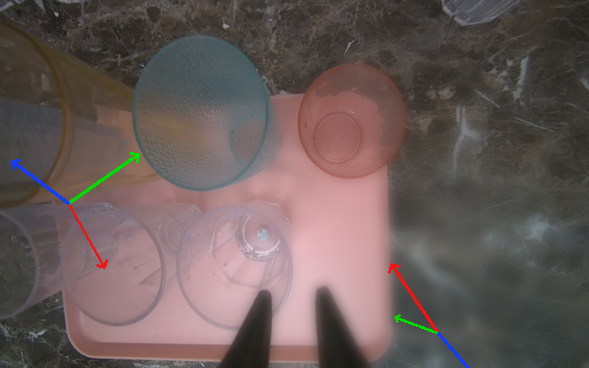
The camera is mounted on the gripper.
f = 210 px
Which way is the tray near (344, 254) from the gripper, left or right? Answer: right
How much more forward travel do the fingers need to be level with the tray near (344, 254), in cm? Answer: 10.6
